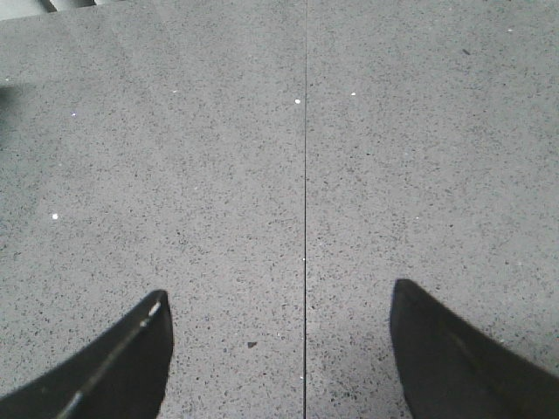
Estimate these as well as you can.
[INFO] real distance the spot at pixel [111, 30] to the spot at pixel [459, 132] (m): 0.48
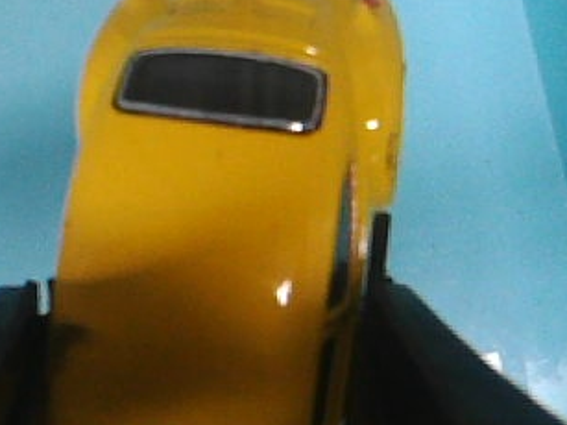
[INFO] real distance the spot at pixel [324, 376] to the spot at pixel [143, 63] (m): 0.04
